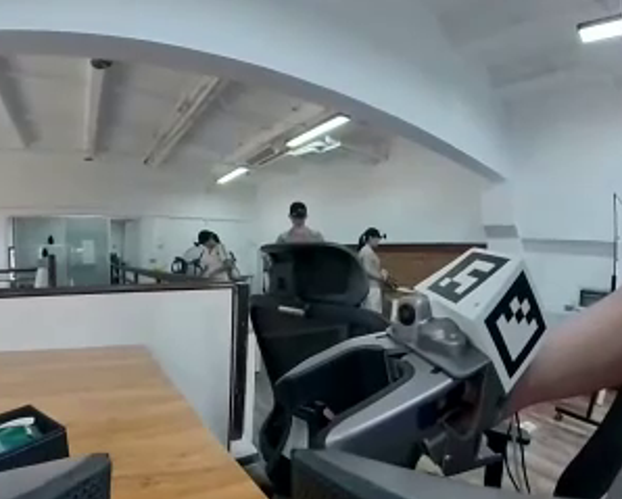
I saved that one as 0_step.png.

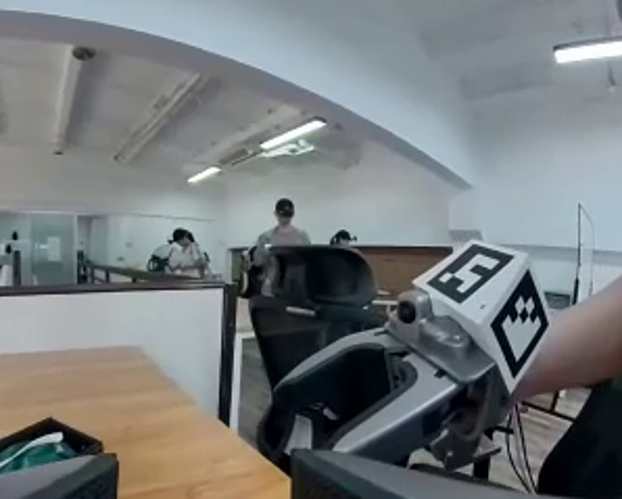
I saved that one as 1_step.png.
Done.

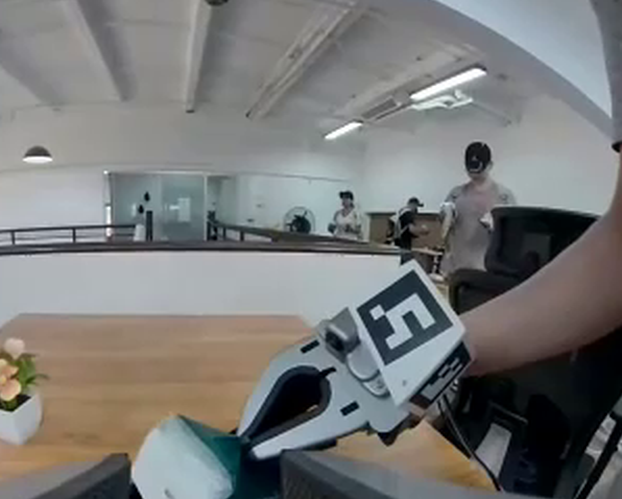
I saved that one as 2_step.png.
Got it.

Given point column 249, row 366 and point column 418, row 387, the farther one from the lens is point column 249, row 366.
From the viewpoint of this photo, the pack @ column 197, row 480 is 0.16m away.
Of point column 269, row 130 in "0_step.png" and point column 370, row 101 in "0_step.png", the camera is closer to point column 370, row 101 in "0_step.png".
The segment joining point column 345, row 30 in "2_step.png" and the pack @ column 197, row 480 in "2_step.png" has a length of 4.50m.
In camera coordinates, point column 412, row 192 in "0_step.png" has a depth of 4.76m.
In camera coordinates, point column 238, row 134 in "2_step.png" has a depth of 5.72m.
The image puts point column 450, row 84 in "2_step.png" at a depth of 3.75m.
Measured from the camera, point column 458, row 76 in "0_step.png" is 3.19m away.
